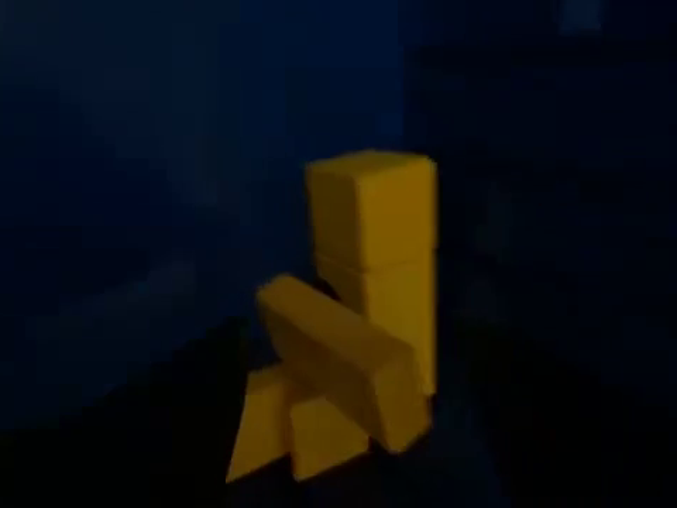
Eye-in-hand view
Prompt: What's the camera depth reading for the surface at (639, 127) (metres)? No need to be exact.
Response: 0.12 meters

Prompt: What's the camera depth reading for the surface at (512, 182) (metres)? No need to be exact.
Response: 0.15 meters

Prompt: What's the camera depth reading for the surface at (639, 95) (metres)? No need to be exact.
Response: 0.12 meters

Prompt: What's the camera depth reading for the surface at (306, 172) (metres)? No need to be exact.
Response: 0.15 meters

Prompt: What's the camera depth reading for the surface at (532, 206) (metres)? No need to be exact.
Response: 0.14 meters

Prompt: What's the camera depth reading for the surface at (373, 347) (metres)? No need to be exact.
Response: 0.12 meters

Prompt: How far is the surface at (601, 250) from me, looking through this camera (metres)? No need to be exact.
Response: 0.13 meters

Prompt: how far between the surface at (639, 95) and the surface at (306, 172)
I need it in metres. No need to be exact.
Response: 0.09 meters

